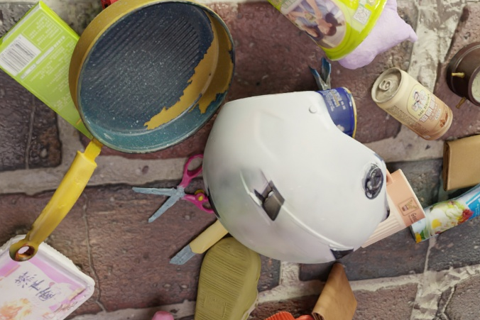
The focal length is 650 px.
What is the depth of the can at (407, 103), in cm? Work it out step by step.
Opposite edges: (377, 78), (447, 130)
True size across the view ≈ 12.3 cm
Size in pixels = sqrt((447 - 377)^2 + (130 - 78)^2) = 87 px
Depth = focal length * true size / size in pixels = 650 * 12.3 / 87 = 91.9 cm
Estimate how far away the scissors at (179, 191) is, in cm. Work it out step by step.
Opposite edges: (132, 188), (199, 175)
True size across the view ≈ 9.4 cm
Size in pixels = sqrt((199 - 132)^2 + (188 - 175)^2) = 68 px
Depth = focal length * true size / size in pixels = 650 * 9.4 / 68 = 89.9 cm
